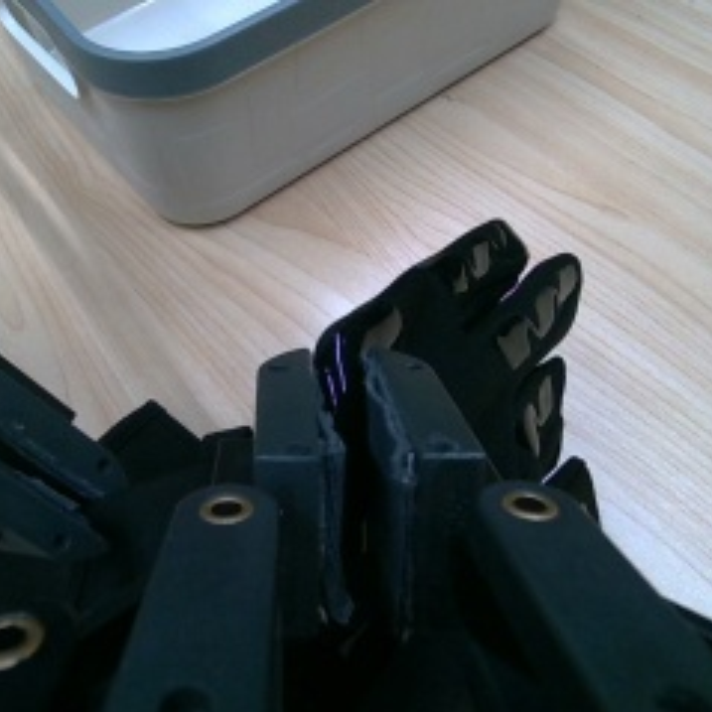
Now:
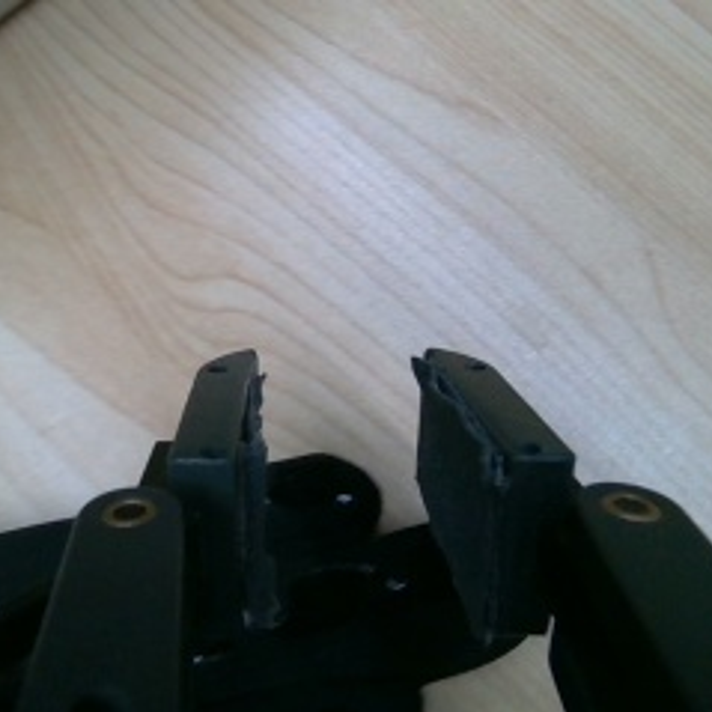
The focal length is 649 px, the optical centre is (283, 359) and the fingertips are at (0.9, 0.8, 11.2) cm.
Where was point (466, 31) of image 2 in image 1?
[602, 172]
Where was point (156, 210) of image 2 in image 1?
[433, 250]
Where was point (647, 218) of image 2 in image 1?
out of view
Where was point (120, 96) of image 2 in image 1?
[406, 195]
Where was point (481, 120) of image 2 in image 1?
[617, 215]
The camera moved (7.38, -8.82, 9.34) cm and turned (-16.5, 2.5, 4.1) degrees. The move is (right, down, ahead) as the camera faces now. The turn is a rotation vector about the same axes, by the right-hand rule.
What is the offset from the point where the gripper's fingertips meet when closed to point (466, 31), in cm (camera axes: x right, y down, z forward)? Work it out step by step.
In image 1: (602, 172)
Lens distortion: small
Without the rotation = (602, 172) rotated by (16.5, -2.5, -4.1) degrees = (587, -74)
Disparity in x = 587 - 466 = 121 px
Pixels from centre = 587 - 283 = 304 px
Depth = (focal length * move right - pixels from centre * move ahead) / disparity = (649 * 7.38 - 304 * 9.34) / 121 = (4789.62 - 2839.36) / 121 = 1950.26 / 121 = 16.1 cm
Right of the camera = (x - centre x) * depth / focal length = (466 - 283) * 16.1 / 649 = 4.5 cm
Down from the camera = (y - centre y) * depth / focal length = (31 - 359) * 16.1 / 649 = -8.1 cm
From the fingertips = (right, down, depth) - fingertips = (4.5, -8.1, 16.1) - (0.9, 0.8, 11.2) = (3.6, -8.9, 4.9) cm
Is that point where the fingertips would close? no
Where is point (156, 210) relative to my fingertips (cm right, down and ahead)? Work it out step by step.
In image 1: (433, 250)
Lens distortion: small
Without the rotation = (433, 250) rotated by (16.5, -2.5, -4.1) degrees = (401, 33)
Disparity in x = 401 - 156 = 245 px
Pixels from centre = 401 - 283 = 118 px
Depth = (focal length * move right - pixels from centre * move ahead) / disparity = (649 * 7.38 - 118 * 9.34) / 245 = (4789.62 - 1102.12) / 245 = 3687.5 / 245 = 15.1 cm
Right of the camera = (x - centre x) * depth / focal length = (156 - 283) * 15.1 / 649 = -3.0 cm
Down from the camera = (y - centre y) * depth / focal length = (210 - 359) * 15.1 / 649 = -3.5 cm
From the fingertips = (right, down, depth) - fingertips = (-3.0, -3.5, 15.1) - (0.9, 0.8, 11.2) = (-3.9, -4.3, 3.9) cm
Is that point where the fingertips would close? no
